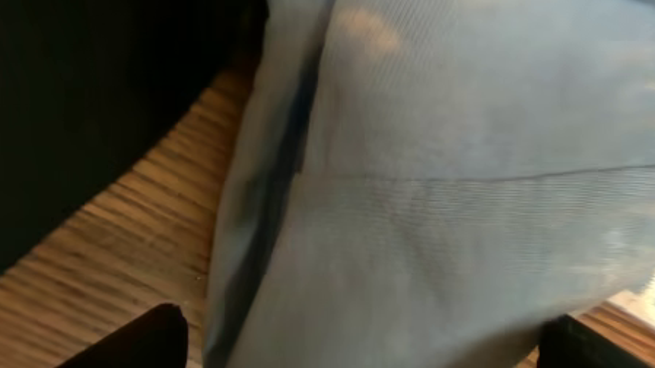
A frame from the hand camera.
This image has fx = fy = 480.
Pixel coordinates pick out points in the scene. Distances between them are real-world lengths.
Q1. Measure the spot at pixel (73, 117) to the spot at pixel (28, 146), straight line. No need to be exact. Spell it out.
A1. twelve millimetres

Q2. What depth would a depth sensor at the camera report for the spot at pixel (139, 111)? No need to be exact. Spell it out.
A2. ninety-eight millimetres

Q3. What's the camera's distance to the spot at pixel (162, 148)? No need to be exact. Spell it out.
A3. one hundred six millimetres

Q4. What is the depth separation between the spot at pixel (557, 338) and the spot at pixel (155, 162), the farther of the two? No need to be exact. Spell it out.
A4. twenty-one millimetres

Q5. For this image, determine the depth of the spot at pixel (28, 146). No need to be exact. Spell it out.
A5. ninety-eight millimetres

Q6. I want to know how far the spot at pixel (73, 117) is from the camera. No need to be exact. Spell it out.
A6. ninety-five millimetres

